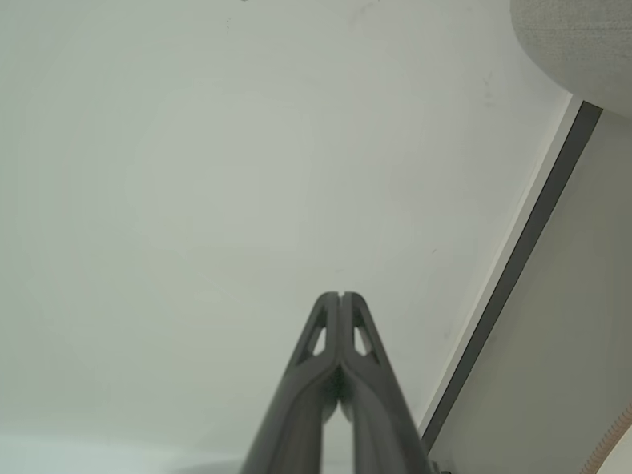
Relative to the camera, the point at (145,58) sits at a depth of 61cm.
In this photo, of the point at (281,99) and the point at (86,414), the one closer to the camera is the point at (281,99).
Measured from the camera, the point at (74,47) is 61cm away.
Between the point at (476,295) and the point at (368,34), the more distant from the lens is the point at (476,295).
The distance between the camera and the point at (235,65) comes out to 62cm.
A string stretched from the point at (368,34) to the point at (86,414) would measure 103cm.
